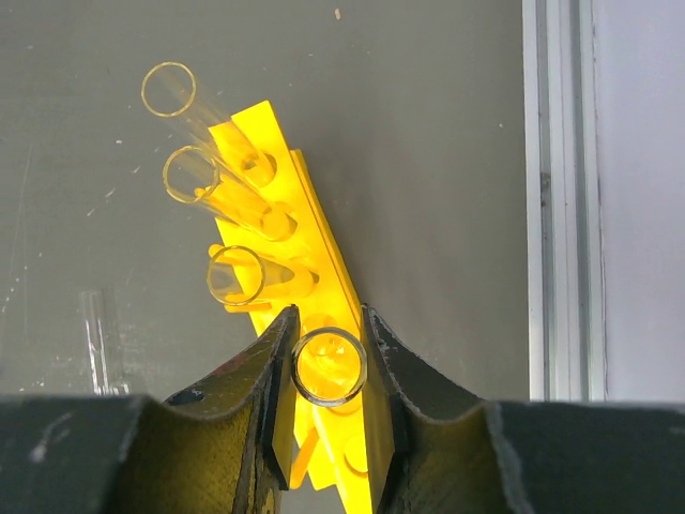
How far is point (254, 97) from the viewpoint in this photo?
1.078ft

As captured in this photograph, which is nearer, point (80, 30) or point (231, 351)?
point (231, 351)

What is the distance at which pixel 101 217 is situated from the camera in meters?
0.331

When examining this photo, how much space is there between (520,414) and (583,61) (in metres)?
0.404

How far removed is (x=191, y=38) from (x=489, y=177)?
0.862 ft

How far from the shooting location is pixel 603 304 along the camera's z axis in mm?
329

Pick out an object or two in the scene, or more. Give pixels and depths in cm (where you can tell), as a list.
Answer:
- yellow rack (322,269): 21.9 cm
- wall rail (557,193): 32.2 cm
- open clear tube (329,367)

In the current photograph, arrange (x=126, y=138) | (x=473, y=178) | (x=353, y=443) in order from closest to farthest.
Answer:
(x=353, y=443)
(x=473, y=178)
(x=126, y=138)

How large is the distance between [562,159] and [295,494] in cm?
32.3

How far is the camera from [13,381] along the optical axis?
1.064 feet

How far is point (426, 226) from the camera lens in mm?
308

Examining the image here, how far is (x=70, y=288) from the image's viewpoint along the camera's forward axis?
0.327m

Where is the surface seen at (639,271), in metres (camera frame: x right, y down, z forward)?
(0.208, 0.008, 0.290)

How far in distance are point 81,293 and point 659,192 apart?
0.422 metres

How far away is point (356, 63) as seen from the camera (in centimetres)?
32.4

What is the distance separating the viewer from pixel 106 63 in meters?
0.343

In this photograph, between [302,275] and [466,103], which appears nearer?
[302,275]

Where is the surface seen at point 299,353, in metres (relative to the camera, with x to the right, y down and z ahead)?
(-0.013, 0.027, 0.123)
